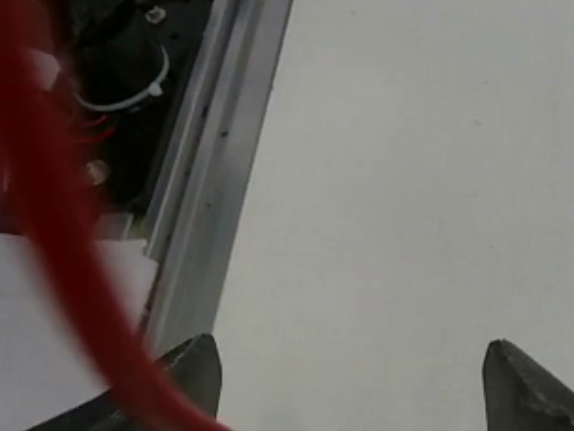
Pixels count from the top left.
At which pixel can you see the metal rail, and how far away, in metres? -> <221, 172>, 0.466m
